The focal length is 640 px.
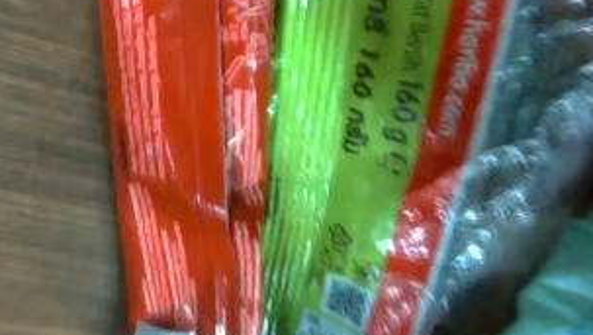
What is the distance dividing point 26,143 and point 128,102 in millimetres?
23

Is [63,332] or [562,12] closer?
[562,12]

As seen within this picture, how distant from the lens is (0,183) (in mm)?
119

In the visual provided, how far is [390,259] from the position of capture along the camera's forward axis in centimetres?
12.9

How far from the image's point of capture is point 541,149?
12.5cm

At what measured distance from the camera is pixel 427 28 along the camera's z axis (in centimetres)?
11.1

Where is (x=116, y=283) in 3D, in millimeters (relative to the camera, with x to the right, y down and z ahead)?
(-41, 26, 140)

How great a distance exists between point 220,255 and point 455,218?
45 mm

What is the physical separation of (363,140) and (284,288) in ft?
0.120

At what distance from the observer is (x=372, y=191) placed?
0.404 ft

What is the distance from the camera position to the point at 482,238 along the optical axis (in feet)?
0.430

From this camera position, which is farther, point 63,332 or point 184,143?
point 63,332

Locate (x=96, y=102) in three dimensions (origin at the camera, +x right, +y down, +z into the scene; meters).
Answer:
(-0.038, -0.012, 0.117)

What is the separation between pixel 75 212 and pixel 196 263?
0.027 m

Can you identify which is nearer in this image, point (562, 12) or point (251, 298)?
point (562, 12)

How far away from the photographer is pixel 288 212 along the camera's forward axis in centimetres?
12.8

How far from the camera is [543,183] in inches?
5.08

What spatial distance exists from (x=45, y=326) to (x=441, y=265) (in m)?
0.086

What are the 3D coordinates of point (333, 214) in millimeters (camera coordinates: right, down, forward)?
(6, 9, 126)

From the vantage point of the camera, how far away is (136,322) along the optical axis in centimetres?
13.4

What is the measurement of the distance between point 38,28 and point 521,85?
8.5cm
